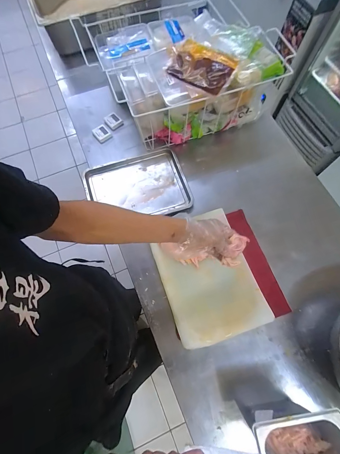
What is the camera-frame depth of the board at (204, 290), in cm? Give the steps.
Edge pixels: (157, 244), (192, 349)
True span parallel to the image plane ≈ 31.4 cm
Apparent span = sqrt((192 - 157)^2 + (349 - 244)^2) = 111 px
Focal length ≈ 230 px
Depth = focal length * true span / apparent span = 230 * 31.4 / 111 = 65.1 cm
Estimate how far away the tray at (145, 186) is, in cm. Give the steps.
Edge pixels: (87, 199), (183, 173)
True span parallel to the image plane ≈ 33.0 cm
Apparent span = sqrt((183 - 87)^2 + (199 - 173)^2) = 99 px
Depth = focal length * true span / apparent span = 230 * 33.0 / 99 = 76.7 cm
